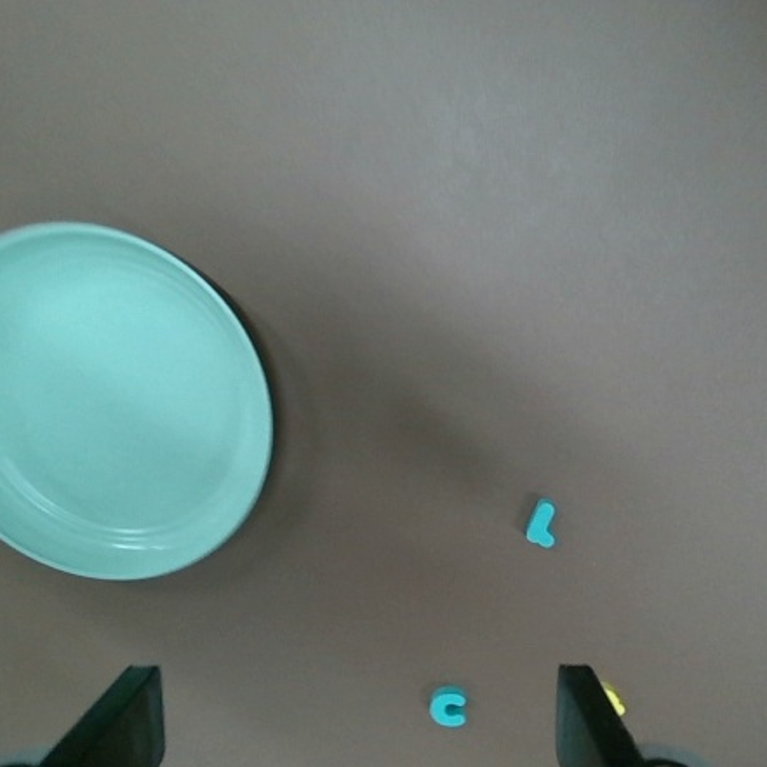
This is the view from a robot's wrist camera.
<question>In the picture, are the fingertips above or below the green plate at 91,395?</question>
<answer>In the picture, the fingertips are below the green plate at 91,395.</answer>
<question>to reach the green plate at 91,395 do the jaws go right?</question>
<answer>no</answer>
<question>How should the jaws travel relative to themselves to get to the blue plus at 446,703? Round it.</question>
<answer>Roughly 4 centimetres to the right, 13 centimetres down and 25 centimetres forward.</answer>
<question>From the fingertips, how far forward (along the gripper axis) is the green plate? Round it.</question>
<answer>Looks like 22 centimetres.</answer>
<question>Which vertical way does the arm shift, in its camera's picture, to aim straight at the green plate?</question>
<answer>It has to go up to point at the green plate.</answer>
